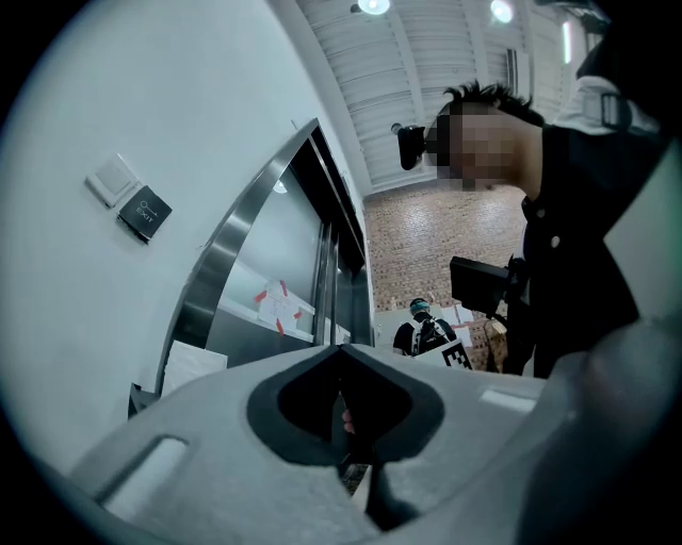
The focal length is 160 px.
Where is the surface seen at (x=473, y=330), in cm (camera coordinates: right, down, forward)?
(188.1, 87.7, 183.1)

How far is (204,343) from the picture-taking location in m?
0.253

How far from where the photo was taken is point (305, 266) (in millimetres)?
1184

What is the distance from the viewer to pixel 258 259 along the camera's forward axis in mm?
745

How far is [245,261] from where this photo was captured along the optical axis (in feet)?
2.185

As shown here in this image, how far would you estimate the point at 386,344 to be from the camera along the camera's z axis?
1860mm

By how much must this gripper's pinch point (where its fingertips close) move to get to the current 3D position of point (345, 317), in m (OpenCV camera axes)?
(0.037, 0.511, 1.706)

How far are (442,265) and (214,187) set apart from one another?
315.6 cm

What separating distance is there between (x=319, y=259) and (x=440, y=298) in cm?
205.3

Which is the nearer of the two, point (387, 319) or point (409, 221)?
point (387, 319)

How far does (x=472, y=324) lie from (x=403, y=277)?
4.432 feet

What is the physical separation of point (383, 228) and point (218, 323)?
367.4 cm

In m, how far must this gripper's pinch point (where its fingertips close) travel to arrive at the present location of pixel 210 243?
0.406

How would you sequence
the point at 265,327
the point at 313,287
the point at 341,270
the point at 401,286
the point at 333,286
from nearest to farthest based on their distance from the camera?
the point at 265,327, the point at 313,287, the point at 333,286, the point at 341,270, the point at 401,286

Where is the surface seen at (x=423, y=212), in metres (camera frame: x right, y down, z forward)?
(2.012, -1.410, 3.584)

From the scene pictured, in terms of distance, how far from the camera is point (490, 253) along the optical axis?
238.8cm

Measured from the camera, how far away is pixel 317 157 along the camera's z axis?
1254mm

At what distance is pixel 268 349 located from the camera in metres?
0.669

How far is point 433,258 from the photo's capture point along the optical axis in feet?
9.106

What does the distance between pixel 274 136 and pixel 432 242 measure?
10.471ft

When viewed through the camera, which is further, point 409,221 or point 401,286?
point 409,221

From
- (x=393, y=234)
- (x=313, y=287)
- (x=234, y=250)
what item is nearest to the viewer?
(x=234, y=250)

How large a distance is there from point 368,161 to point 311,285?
468.8 centimetres

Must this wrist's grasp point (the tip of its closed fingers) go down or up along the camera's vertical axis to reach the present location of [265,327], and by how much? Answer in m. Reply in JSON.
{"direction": "down", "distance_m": 0.223}

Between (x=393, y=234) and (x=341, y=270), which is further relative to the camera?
(x=393, y=234)

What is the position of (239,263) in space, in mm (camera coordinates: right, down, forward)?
(-448, -26, 630)

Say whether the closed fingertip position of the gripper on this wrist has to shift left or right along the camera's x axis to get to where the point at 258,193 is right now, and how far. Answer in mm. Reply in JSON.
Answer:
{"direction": "left", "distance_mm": 299}
